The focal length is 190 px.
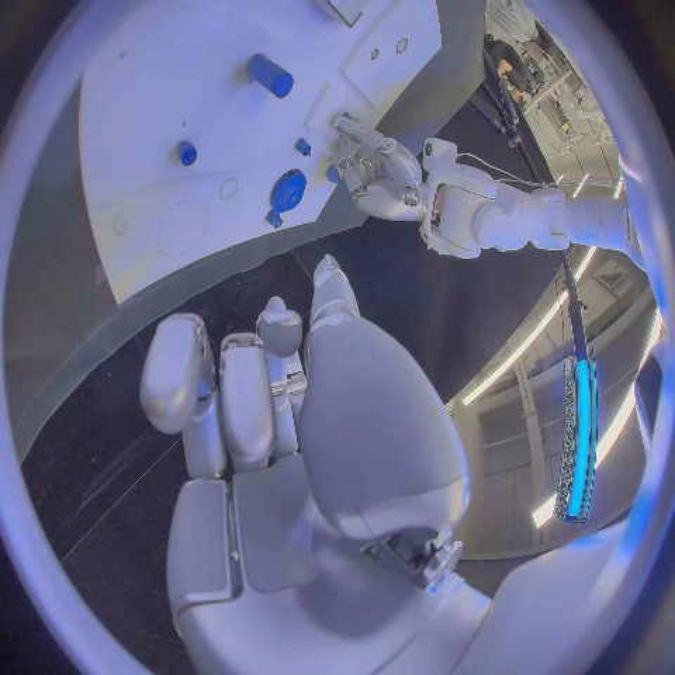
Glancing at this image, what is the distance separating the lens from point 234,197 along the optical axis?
0.603 ft

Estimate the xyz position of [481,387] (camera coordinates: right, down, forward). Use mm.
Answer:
(1739, 465, 1754)

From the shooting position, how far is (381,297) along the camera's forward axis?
1.033 m

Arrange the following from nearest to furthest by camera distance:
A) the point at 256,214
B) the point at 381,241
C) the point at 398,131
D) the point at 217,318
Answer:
the point at 256,214
the point at 398,131
the point at 217,318
the point at 381,241

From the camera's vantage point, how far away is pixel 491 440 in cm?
200.7

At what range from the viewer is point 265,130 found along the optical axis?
0.454 ft

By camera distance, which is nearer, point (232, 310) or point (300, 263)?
point (232, 310)

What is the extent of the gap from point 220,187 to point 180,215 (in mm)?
48

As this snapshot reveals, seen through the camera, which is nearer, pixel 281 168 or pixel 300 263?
pixel 281 168

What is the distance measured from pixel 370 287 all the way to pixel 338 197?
671 millimetres

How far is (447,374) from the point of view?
1.029 meters

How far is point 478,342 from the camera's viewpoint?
939 millimetres

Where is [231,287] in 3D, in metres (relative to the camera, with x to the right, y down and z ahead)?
(-0.456, -0.182, 0.787)

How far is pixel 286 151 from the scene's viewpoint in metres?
0.186

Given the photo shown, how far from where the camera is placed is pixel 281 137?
0.535 ft

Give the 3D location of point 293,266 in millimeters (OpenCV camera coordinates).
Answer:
(-216, -324, 1044)

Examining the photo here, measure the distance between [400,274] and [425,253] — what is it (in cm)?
16.9

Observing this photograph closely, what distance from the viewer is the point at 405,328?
3.404 ft

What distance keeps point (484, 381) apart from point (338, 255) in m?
2.017

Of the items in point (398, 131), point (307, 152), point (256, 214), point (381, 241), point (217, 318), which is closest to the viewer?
point (307, 152)

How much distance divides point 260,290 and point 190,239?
73.0 centimetres

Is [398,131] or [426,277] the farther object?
[426,277]

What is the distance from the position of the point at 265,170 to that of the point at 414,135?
1.475 feet
